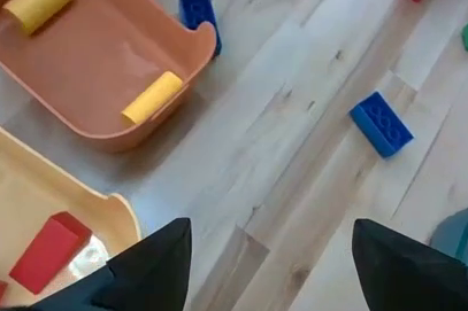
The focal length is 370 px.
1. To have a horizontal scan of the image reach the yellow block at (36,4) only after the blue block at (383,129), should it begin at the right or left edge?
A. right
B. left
A
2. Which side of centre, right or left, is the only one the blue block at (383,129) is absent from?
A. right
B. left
B
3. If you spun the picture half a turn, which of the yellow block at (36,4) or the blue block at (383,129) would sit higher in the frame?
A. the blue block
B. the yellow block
A
